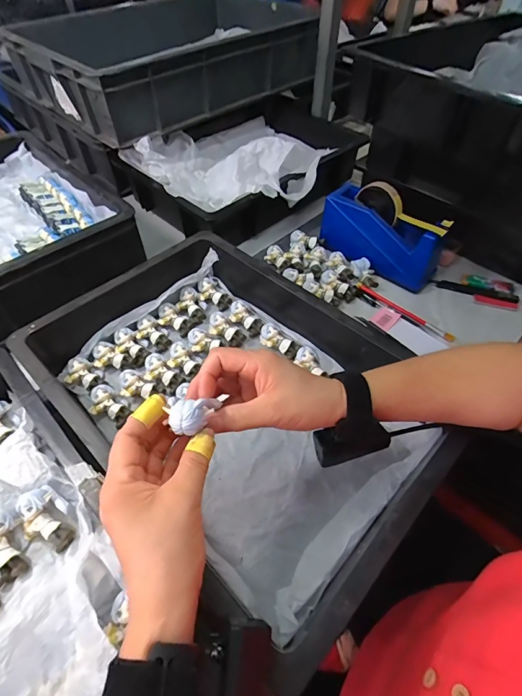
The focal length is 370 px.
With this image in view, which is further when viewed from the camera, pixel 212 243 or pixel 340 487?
pixel 212 243

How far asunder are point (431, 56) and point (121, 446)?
2.458 ft

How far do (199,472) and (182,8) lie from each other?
42.80 inches

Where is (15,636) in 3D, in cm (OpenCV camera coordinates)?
(-19.4, 22.8, 29.0)

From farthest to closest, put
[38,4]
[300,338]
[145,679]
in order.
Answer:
[38,4]
[300,338]
[145,679]

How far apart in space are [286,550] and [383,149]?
0.617 m

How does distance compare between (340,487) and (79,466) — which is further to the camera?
(340,487)

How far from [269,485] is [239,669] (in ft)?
0.598

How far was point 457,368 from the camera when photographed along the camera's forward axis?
1.055 feet

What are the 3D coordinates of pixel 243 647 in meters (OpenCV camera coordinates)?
(-0.011, 0.196, 0.240)

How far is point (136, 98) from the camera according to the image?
2.092ft

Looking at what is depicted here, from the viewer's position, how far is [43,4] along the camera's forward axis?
5.333ft

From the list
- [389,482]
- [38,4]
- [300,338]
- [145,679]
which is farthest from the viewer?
[38,4]

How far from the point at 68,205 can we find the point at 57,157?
0.110 metres

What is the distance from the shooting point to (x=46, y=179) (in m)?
0.690

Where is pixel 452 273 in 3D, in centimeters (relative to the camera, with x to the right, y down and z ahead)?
(32.7, -12.8, 62.4)

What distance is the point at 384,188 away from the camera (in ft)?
1.839

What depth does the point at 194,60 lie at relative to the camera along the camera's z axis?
2.107 ft

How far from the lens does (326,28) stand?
2.388ft

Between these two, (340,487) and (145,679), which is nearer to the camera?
(145,679)

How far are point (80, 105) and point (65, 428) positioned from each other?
63.8cm

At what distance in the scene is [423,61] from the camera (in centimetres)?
59.7

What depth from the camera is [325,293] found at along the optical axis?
591 mm
